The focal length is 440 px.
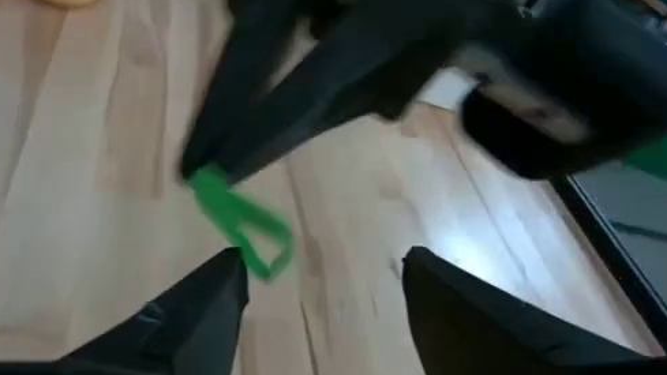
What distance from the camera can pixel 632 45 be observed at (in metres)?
0.118

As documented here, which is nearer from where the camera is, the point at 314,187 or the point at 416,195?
the point at 314,187

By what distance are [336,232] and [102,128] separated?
18.4 cm

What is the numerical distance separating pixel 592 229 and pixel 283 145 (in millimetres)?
484

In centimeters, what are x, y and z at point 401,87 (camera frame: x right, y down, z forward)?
(2.1, -3.1, 14.1)

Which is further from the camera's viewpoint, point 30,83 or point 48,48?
point 48,48

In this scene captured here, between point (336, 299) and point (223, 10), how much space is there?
35.1 cm

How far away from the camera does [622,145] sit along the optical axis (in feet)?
0.429

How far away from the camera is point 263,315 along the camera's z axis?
0.857 ft

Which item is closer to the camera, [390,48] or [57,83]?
[390,48]

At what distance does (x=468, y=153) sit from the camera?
20.19 inches

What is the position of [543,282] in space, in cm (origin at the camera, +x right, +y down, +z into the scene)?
(18.7, 8.6, 41.4)

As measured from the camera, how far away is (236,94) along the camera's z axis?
0.364 ft

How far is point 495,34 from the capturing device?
0.130m

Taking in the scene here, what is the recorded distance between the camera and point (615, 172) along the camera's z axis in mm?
3080

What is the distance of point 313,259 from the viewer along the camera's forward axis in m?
0.308
